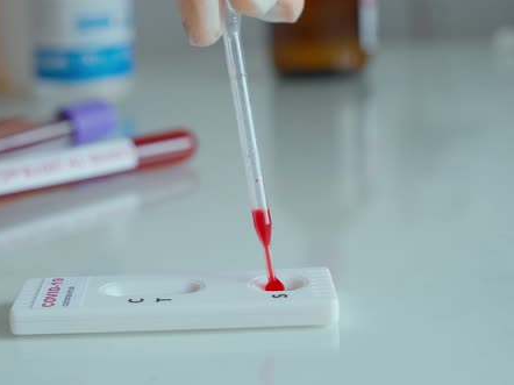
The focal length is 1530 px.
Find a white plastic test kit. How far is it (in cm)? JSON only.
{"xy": [173, 304], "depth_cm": 33.5}
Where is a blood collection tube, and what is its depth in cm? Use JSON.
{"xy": [31, 173], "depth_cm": 43.5}
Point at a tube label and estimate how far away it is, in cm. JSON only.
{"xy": [54, 168], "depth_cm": 44.0}
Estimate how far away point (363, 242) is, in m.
0.39
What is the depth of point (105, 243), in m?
0.41
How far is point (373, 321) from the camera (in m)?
0.34
